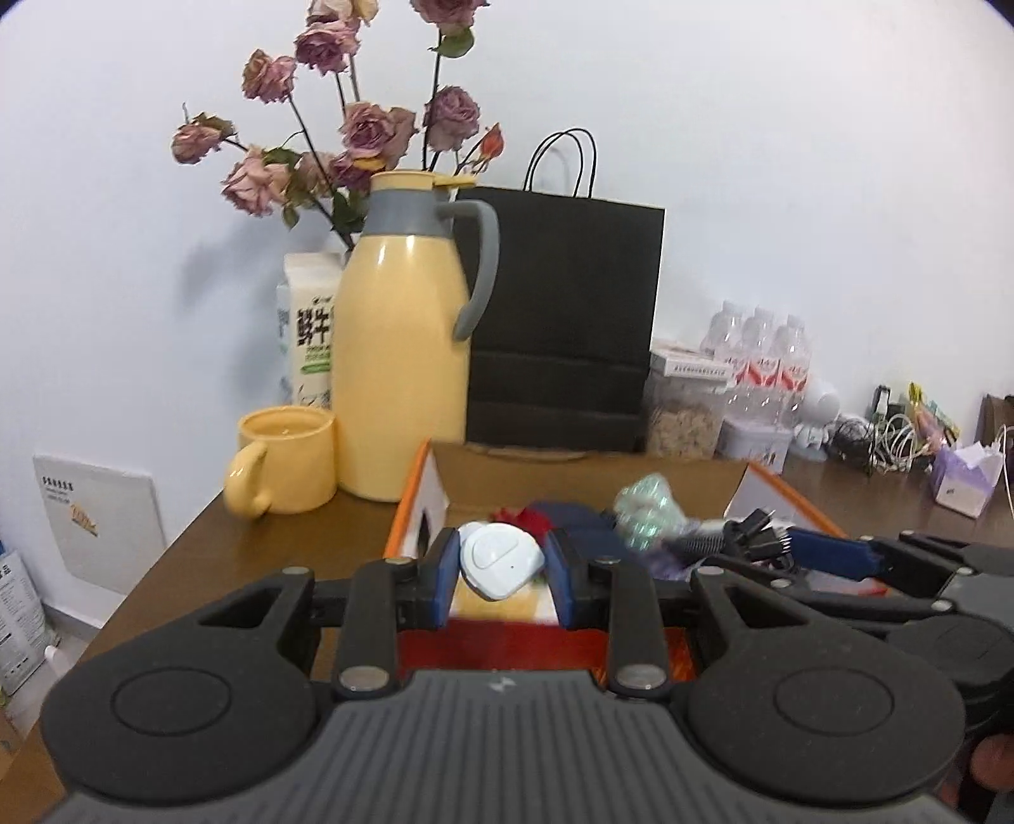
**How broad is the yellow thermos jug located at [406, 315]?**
12.9 centimeters

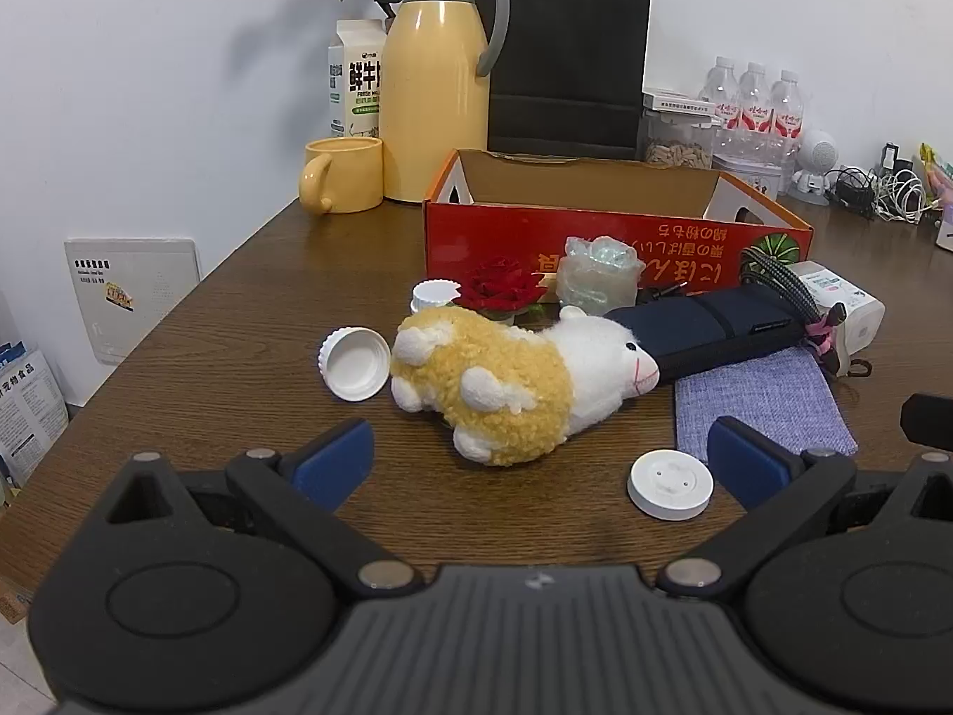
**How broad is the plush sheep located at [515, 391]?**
6.1 centimeters

